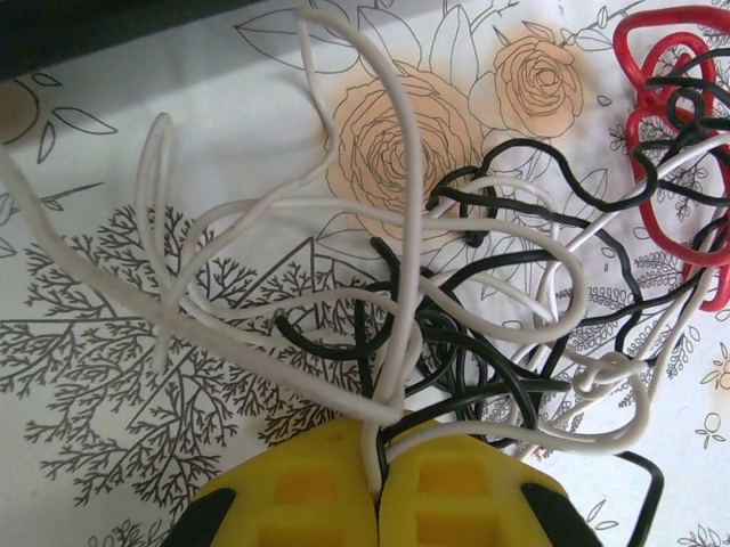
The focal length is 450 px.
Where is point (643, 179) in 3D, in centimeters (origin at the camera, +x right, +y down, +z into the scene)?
(7.1, -2.4, 11.3)

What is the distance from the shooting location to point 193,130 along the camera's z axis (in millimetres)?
87

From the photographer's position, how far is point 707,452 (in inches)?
4.84

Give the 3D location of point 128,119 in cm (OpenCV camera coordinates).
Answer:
(-4.6, -3.0, 8.4)

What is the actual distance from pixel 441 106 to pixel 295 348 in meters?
0.06

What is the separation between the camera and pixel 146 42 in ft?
0.28

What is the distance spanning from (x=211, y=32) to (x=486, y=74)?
6.3 centimetres

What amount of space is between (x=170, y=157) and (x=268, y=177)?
0.02 meters

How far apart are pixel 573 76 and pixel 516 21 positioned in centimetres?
2.1

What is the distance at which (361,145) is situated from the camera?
97 millimetres

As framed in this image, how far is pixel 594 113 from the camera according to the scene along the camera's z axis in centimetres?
11.6

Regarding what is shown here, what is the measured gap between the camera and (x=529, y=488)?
6.2 cm

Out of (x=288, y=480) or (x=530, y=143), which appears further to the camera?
(x=530, y=143)

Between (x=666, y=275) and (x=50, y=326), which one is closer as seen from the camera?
(x=50, y=326)

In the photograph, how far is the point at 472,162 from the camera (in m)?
0.10

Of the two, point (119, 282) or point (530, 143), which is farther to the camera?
point (530, 143)

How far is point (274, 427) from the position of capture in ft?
0.29
